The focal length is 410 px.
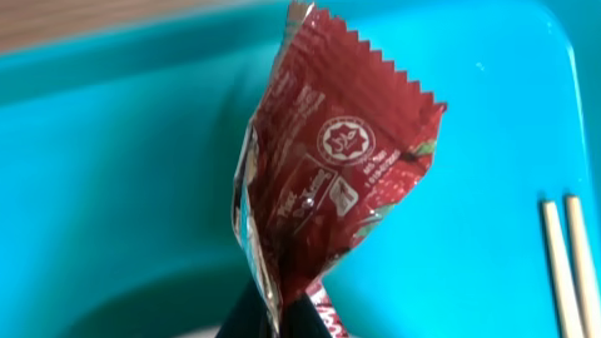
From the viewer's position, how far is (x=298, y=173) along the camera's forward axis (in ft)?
0.279

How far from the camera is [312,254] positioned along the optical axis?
8.4cm

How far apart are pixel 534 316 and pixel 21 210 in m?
0.211

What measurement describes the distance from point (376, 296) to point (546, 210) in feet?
0.258

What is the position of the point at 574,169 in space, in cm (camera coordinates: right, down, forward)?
(11.3, 0.0, 17.5)

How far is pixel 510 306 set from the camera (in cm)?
18.0

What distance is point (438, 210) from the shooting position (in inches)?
6.64

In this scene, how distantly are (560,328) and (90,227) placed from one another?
20.0cm

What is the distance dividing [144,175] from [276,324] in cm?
9.6

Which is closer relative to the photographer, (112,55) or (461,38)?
(112,55)

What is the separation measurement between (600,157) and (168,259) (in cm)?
17.7

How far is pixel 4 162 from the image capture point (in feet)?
0.456

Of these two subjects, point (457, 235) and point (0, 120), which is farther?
point (457, 235)

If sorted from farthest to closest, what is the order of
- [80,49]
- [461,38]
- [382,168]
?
[461,38] > [80,49] > [382,168]

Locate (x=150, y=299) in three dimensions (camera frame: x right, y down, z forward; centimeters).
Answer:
(-5.8, 5.0, 15.5)

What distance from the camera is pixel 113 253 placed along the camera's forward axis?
150mm

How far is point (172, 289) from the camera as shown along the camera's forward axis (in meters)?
0.156

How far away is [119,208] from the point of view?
148mm

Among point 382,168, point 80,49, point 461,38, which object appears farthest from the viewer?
point 461,38

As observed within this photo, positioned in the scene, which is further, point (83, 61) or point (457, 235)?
point (457, 235)

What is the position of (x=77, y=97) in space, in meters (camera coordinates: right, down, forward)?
(-0.080, -0.026, 0.140)

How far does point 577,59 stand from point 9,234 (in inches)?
8.98

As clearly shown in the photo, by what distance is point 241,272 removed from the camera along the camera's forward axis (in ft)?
0.522
